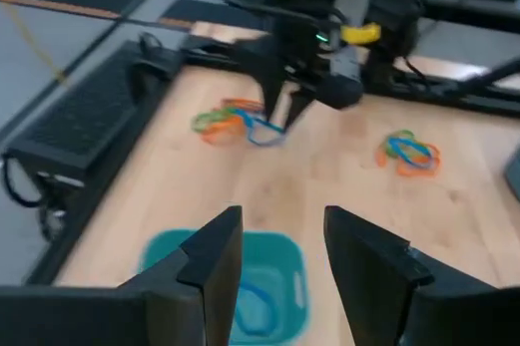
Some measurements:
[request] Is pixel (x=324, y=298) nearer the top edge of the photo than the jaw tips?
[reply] no
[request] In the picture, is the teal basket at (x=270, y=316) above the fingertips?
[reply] no
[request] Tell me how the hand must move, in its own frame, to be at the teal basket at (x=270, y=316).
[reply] right: 0.5 cm, then down: 19.7 cm, then forward: 16.1 cm
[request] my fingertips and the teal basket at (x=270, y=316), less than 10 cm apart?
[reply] no
